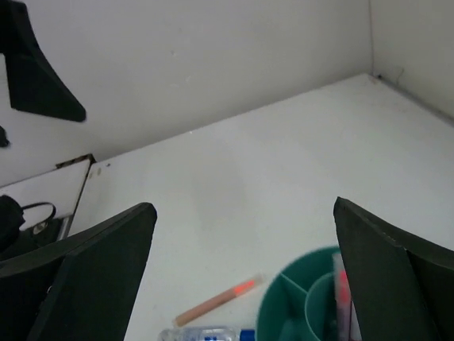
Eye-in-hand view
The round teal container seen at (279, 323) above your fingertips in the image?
No.
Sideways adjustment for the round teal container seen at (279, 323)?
Right 0.029 m.
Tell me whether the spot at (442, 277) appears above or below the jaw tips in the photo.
Below.
